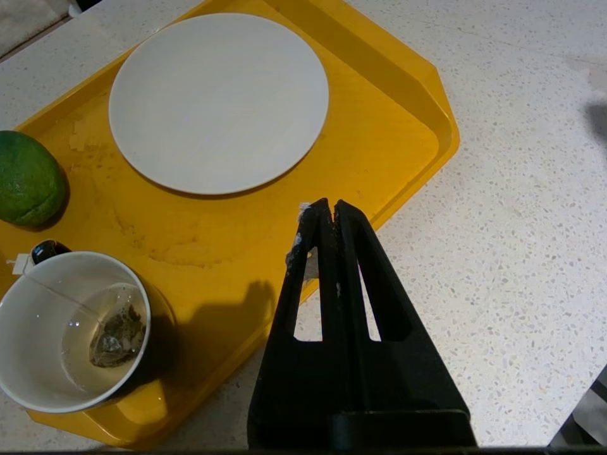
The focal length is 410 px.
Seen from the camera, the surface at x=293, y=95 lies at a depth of 39.4 cm.
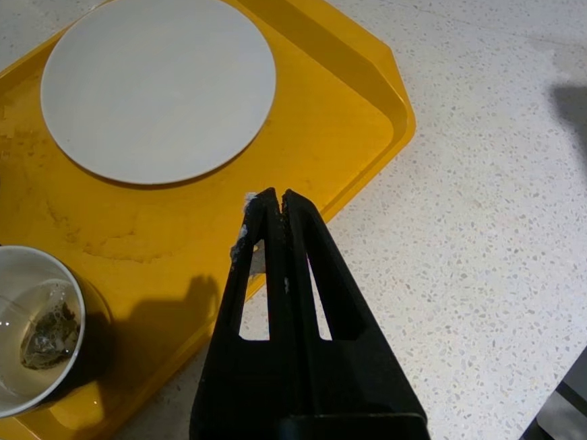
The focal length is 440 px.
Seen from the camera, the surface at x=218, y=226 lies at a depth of 34.9 cm.
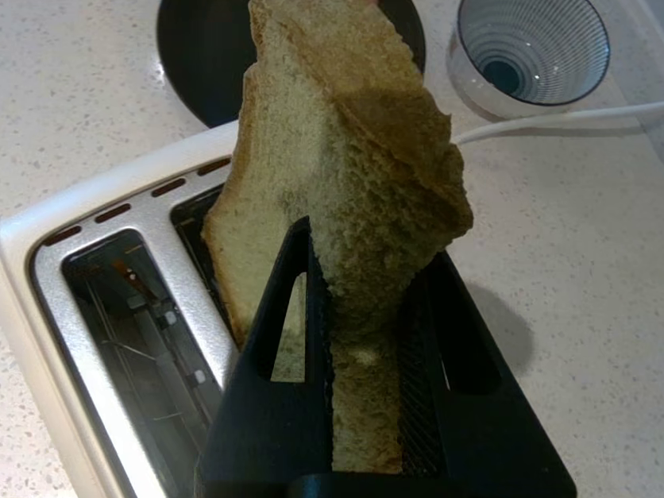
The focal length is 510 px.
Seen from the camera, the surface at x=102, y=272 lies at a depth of 16.6 cm.
